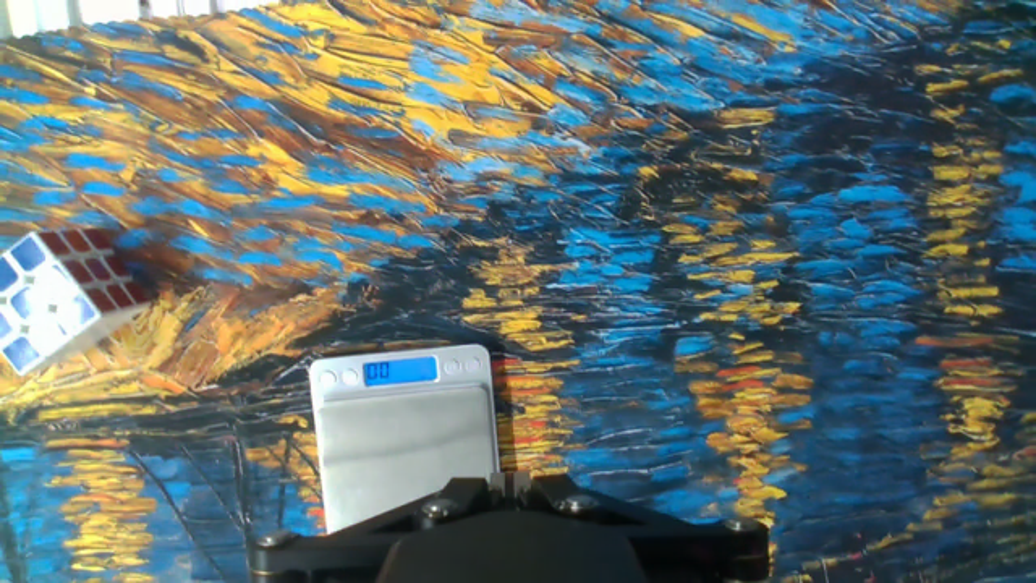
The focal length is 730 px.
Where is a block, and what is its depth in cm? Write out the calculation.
Position in the image: (73, 297)
Edge pixels: (21, 240), (89, 347)
Size in the image = √((89 - 21)² + (347 - 240)²) = 127 px
True size ≈ 6.7 cm
Depth = focal length × true size / size in the image = 730 × 6.7 / 127 = 38.5 cm
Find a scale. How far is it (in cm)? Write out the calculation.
Position in the image: (405, 415)
Edge pixels: (318, 446), (494, 426)
Size in the image = √((494 - 318)² + (446 - 426)²) = 177 px
True size ≈ 10.3 cm
Depth = focal length × true size / size in the image = 730 × 10.3 / 177 = 42.5 cm
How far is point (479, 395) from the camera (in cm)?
42.8
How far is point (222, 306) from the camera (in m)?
0.43
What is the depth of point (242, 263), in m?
0.43
